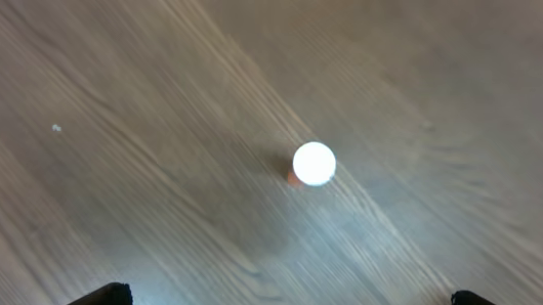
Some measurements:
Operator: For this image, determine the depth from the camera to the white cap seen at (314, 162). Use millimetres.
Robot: 271
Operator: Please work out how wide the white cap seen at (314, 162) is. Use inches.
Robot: 1.3
